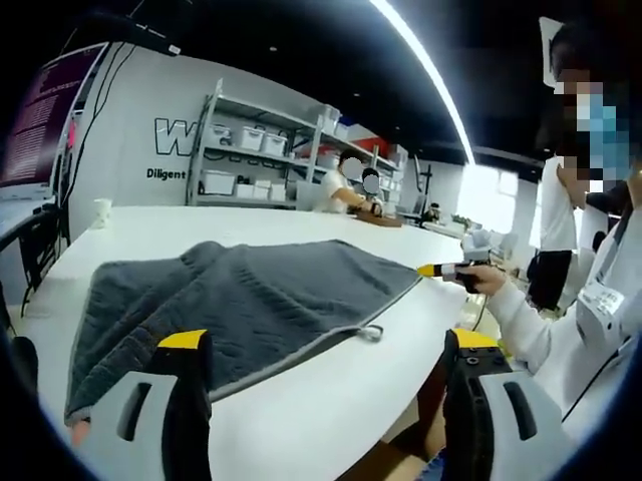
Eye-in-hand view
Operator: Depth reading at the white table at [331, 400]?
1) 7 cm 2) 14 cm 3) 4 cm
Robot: 2
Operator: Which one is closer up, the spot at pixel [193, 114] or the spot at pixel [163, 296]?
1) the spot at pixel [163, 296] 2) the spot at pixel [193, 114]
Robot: 1
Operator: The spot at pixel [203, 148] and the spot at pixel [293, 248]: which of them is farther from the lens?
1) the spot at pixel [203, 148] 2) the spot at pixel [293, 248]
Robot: 1
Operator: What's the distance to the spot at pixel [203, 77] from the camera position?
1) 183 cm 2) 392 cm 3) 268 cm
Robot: 1
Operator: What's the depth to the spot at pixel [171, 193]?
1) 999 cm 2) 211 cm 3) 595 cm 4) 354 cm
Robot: 2
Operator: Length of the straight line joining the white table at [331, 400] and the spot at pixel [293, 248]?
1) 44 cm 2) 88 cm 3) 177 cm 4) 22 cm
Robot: 1
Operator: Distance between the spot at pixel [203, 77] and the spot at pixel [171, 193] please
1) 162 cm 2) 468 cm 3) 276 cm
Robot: 1
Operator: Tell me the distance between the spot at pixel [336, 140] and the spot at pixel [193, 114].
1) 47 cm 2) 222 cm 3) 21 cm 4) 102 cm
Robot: 2
